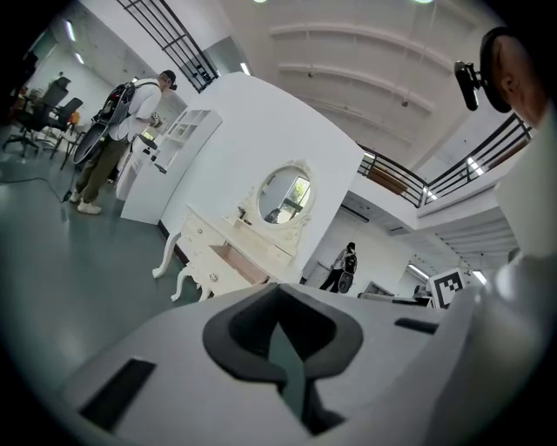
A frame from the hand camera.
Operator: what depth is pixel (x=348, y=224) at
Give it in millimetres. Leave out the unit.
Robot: 3442
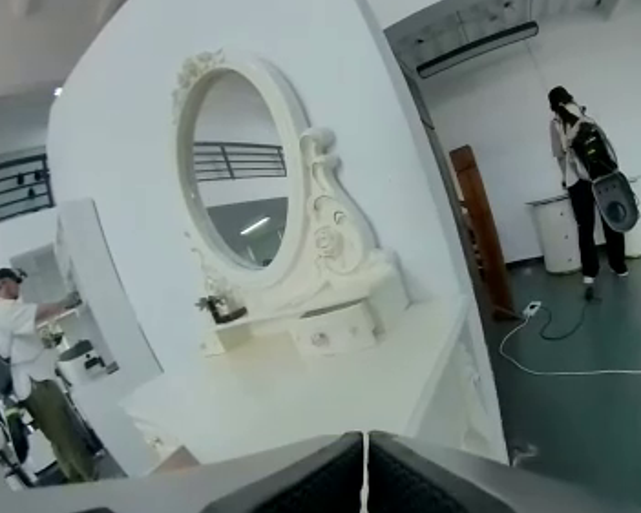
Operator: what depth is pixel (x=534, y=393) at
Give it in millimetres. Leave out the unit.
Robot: 911
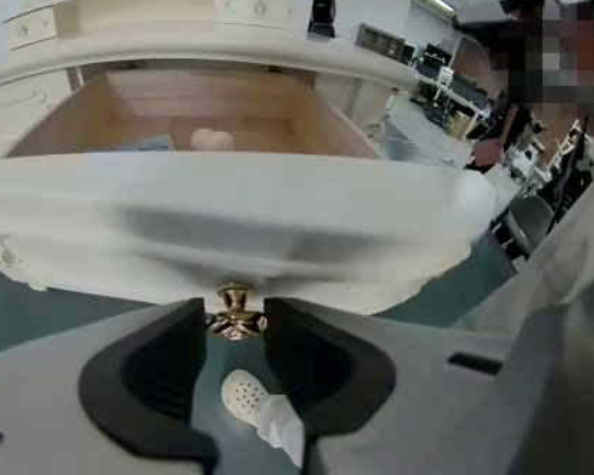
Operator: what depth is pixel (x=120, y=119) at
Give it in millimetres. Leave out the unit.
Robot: 223
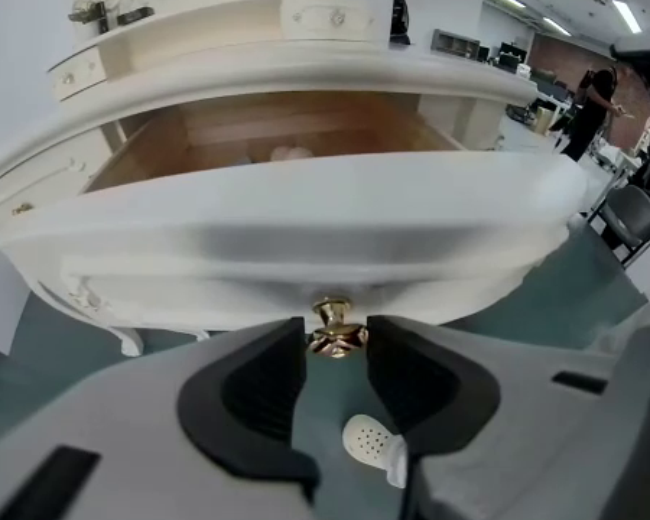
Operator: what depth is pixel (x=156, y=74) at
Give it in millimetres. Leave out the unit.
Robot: 110
